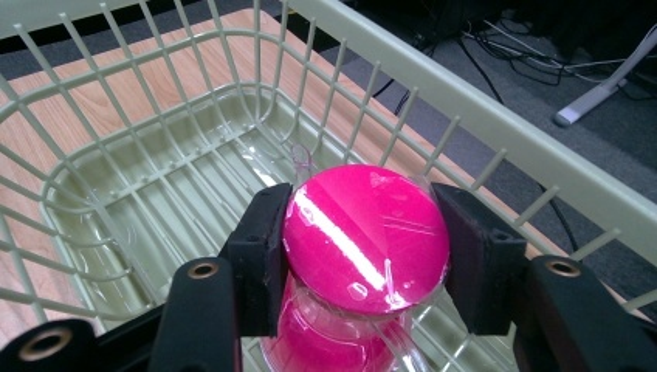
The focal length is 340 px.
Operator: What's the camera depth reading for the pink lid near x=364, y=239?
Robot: 8.3 centimeters
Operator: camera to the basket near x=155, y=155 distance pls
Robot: 27.6 centimeters
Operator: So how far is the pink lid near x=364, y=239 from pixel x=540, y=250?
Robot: 14.9 centimeters
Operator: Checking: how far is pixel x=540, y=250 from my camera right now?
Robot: 18.4 centimeters
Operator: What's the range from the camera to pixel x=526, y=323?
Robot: 6.8 centimeters
